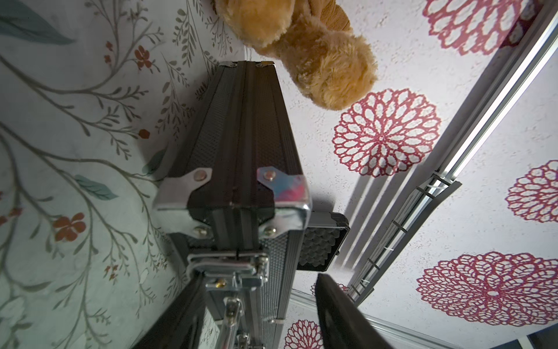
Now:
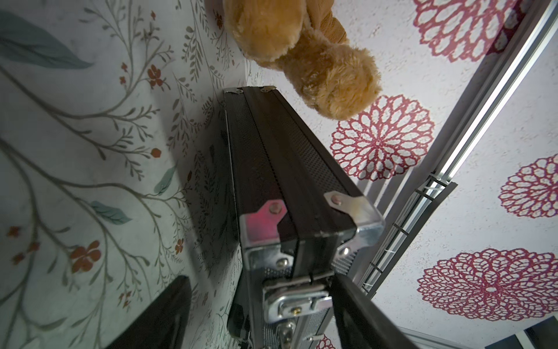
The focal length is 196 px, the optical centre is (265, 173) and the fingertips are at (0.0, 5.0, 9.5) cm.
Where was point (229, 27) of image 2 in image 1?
[220, 10]
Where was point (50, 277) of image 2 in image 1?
[33, 242]
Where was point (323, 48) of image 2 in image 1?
[319, 35]
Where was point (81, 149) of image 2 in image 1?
[63, 124]
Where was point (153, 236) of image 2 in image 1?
[141, 215]
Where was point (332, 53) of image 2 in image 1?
[327, 40]
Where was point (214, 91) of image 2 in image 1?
[209, 77]
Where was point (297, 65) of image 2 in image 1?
[293, 53]
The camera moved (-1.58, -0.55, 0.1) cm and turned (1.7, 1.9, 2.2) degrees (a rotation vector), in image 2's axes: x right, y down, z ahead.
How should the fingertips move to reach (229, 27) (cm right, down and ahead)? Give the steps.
Match in image 1: (220, 10)
Lens distortion: small
Corrected for the turn = (220, 10) rotated by (-1.7, -1.9, -2.2) degrees = (208, 20)
Shift in x = 208 − 229 = -21 px
Pixels from centre = 208 − 265 = -57 px
Depth = (focal length × move right − pixels from centre × move ahead) / shift = (196 × (-1.58) − (-57) × 0.1) / (-21) = (-309.68 − (-5.7)) / (-21) = -303.98 / (-21) = 14.5 cm
Right of the camera ≈ -2.7 cm
Down from the camera ≈ -10.2 cm
Offset = (right, down, depth) − fingertips = (-2.7, -10.2, 14.5) − (0.0, 5.0, 9.5) = (-2.7, -15.2, 5.0) cm
Is that point where the fingertips would close? no
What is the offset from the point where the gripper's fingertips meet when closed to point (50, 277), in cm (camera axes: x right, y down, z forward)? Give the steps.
Match in image 1: (33, 242)
Lens distortion: small
Corrected for the turn = (33, 242) rotated by (-1.7, -1.9, -2.2) degrees = (17, 261)
Shift in x = 17 − 50 = -33 px
Pixels from centre = 17 − 265 = -248 px
Depth = (focal length × move right − pixels from centre × move ahead) / shift = (196 × (-1.58) − (-248) × 0.1) / (-33) = (-309.68 − (-24.8)) / (-33) = -284.88 / (-33) = 8.6 cm
Right of the camera ≈ -9.6 cm
Down from the camera ≈ 4.4 cm
Offset = (right, down, depth) − fingertips = (-9.6, 4.4, 8.6) − (0.0, 5.0, 9.5) = (-9.6, -0.6, -0.9) cm
Is that point where the fingertips would close? no
